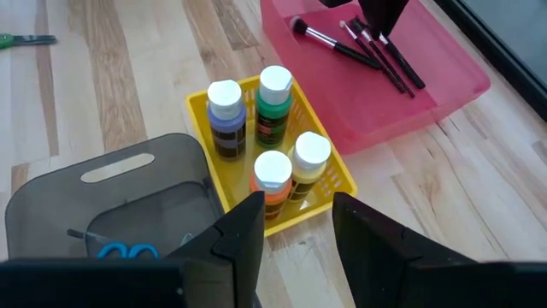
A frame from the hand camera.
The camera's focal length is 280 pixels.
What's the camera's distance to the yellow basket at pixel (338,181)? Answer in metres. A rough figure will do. 0.26 metres.
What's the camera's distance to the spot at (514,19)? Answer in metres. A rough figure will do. 0.46 metres.
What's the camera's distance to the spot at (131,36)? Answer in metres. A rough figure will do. 0.38 metres.
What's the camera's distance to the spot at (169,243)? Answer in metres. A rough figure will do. 0.26 metres.
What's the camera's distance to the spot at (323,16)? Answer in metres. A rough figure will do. 0.42 metres.
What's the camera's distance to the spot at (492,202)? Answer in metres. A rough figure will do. 0.31 metres.
